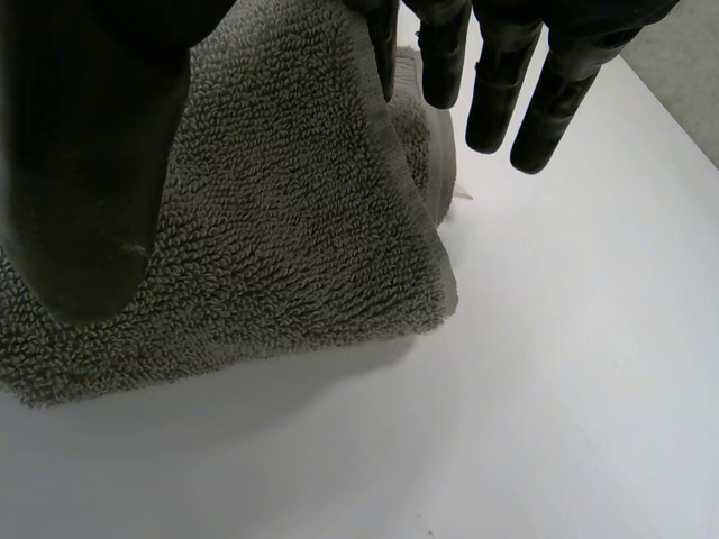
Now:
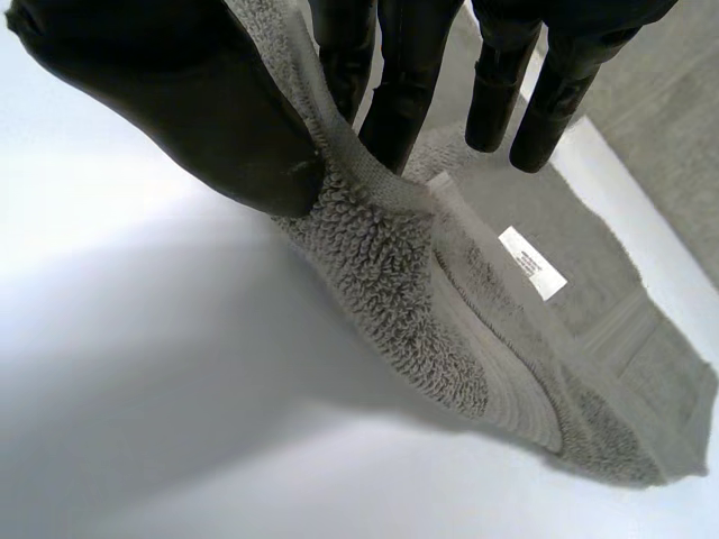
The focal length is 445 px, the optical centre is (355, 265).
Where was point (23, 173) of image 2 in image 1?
out of view
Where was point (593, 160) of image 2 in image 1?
out of view
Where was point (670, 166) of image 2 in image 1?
out of view
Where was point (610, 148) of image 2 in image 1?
out of view
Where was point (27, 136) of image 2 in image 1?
out of view
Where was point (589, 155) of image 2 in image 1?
out of view
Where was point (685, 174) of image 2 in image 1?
out of view
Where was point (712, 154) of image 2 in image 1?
out of view
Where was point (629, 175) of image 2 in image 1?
out of view
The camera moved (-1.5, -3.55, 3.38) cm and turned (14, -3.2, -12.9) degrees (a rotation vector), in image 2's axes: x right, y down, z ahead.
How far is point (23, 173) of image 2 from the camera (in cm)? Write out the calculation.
Match in image 1: out of view, so can't triangulate
Depth by eye: about 20.2 cm
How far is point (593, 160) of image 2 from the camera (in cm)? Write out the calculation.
Match in image 1: out of view, so can't triangulate
Depth by eye: about 55.9 cm
